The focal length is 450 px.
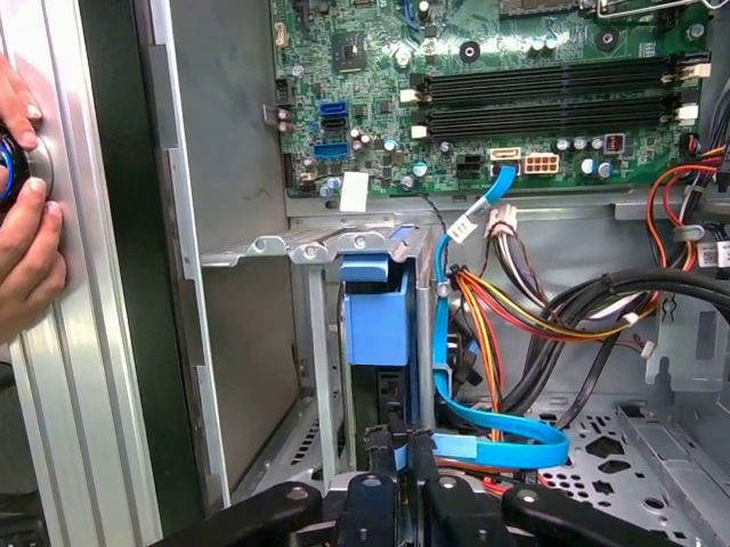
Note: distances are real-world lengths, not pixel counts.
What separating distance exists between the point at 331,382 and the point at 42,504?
41.2 centimetres

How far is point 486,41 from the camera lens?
0.850 feet

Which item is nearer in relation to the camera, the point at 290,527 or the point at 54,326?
the point at 290,527

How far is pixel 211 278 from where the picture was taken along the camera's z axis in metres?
0.207

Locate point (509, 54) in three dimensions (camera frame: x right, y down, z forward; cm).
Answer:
(8.3, -13.0, 25.8)

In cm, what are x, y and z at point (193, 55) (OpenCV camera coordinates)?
(-7.7, -10.0, 19.9)

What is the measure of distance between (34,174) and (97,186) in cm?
4.8

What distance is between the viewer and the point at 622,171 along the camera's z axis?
259 millimetres

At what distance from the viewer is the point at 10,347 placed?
0.387 m

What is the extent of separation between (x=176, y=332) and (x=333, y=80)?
19.3 centimetres

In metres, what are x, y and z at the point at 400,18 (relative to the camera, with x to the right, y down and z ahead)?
(0.021, -0.154, 0.265)

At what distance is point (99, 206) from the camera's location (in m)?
0.345

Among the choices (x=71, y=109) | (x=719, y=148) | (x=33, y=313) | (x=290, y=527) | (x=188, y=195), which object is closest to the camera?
(x=290, y=527)

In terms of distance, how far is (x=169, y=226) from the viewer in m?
0.151

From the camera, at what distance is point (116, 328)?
1.195 feet

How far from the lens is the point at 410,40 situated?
0.266m

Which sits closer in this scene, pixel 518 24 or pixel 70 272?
pixel 518 24

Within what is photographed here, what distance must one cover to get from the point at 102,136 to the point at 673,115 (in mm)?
271

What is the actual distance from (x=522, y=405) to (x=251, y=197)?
7.43 inches

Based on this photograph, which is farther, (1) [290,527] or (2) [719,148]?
(2) [719,148]

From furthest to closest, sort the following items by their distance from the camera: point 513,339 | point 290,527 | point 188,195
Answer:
point 513,339, point 188,195, point 290,527

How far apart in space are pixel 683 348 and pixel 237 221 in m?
0.244

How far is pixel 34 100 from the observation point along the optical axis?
1.098 feet
